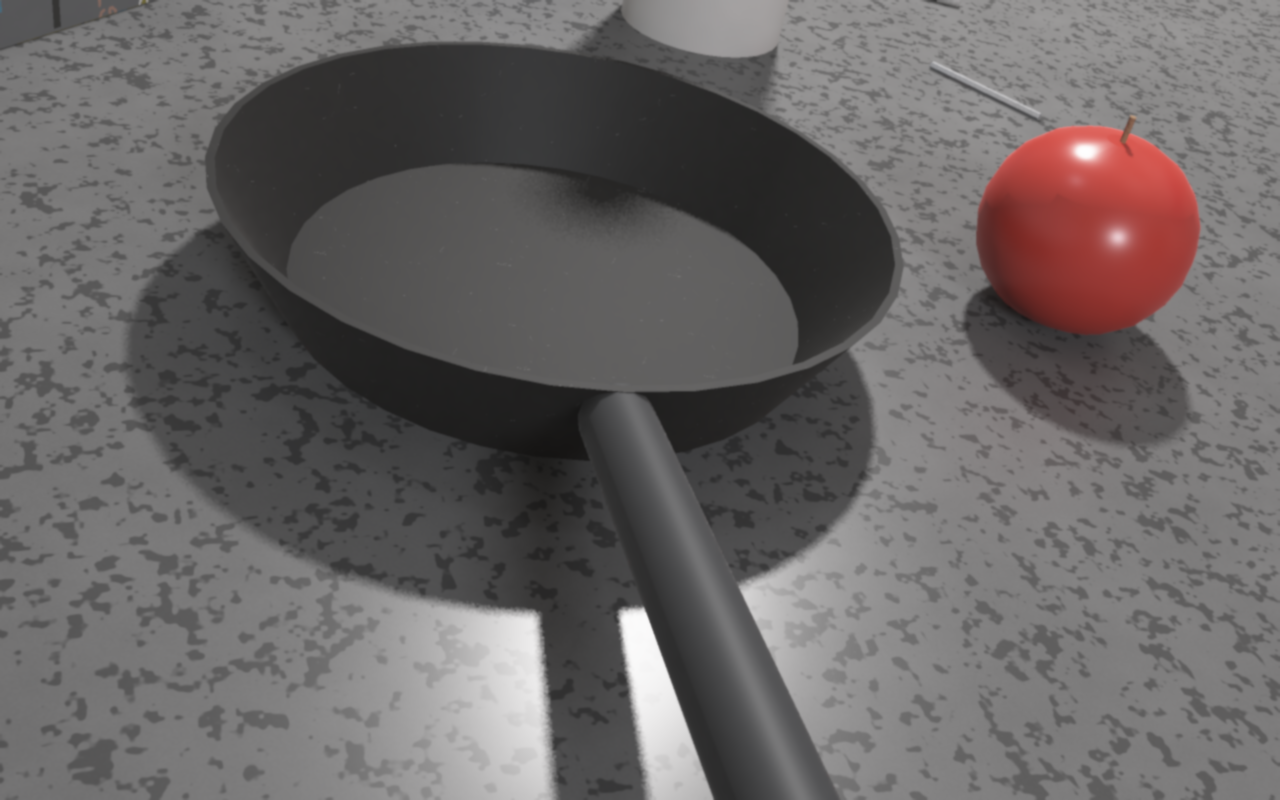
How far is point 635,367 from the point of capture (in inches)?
18.48

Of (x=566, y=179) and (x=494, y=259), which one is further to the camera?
(x=566, y=179)

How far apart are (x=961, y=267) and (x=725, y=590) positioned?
317mm

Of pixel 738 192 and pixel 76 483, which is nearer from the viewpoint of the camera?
pixel 76 483

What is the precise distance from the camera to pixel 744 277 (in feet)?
1.746

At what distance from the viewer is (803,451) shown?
1.493ft

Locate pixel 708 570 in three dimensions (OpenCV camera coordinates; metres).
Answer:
(0.015, 0.038, 0.308)

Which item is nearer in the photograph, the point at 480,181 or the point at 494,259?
the point at 494,259

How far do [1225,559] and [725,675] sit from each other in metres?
0.246

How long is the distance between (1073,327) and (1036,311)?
0.016 metres

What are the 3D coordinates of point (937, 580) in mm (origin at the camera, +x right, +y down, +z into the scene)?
(90, 54, 415)

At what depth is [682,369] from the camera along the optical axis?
0.474 meters

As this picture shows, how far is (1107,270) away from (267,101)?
311mm

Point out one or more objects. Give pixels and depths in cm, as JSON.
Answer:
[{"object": "pan", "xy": [572, 281], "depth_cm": 50.7}]

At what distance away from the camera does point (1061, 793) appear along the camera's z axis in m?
0.356

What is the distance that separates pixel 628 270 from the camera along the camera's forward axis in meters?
0.521

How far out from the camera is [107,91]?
1.865 feet

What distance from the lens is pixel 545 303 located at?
491 mm
